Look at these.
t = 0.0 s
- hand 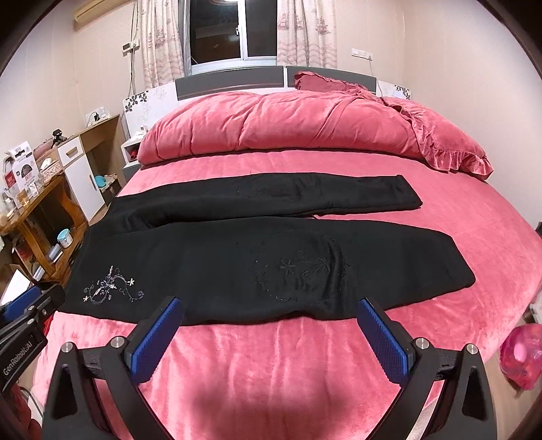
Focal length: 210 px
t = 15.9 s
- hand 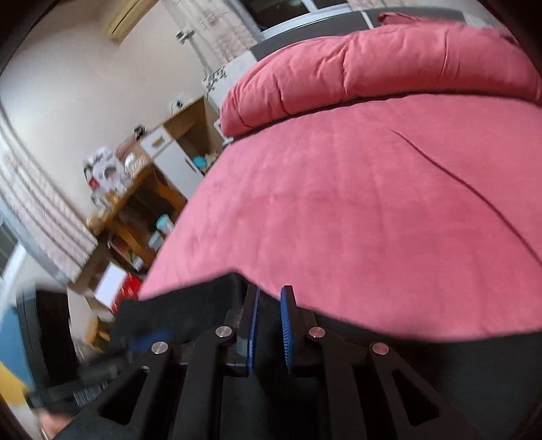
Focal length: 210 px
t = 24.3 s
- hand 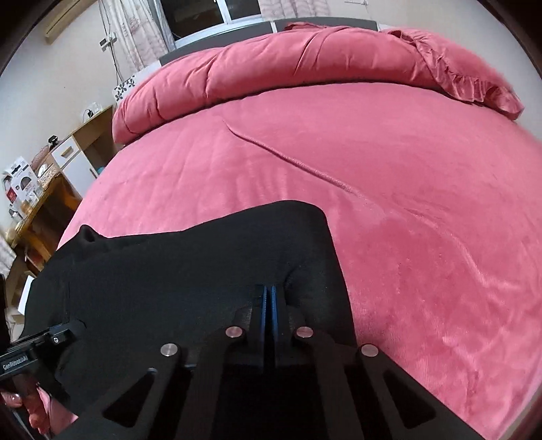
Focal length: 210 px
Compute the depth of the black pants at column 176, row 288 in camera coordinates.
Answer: ~12.3 centimeters.
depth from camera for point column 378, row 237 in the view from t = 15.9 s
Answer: ~17.6 centimeters.
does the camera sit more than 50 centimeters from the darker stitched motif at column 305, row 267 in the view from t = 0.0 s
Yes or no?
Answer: No.
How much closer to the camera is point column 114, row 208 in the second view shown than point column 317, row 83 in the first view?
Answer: 42.4 centimeters.
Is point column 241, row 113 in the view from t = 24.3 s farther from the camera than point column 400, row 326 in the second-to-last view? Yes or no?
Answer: Yes.
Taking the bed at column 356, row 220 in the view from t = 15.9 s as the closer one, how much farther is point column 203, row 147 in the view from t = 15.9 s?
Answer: ~190.0 centimeters.
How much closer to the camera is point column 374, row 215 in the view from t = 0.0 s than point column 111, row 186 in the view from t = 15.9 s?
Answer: 64.8 centimeters.
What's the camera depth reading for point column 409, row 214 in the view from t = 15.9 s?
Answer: ~17.1 centimeters.
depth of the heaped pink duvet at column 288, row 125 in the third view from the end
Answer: ~61.6 centimeters.
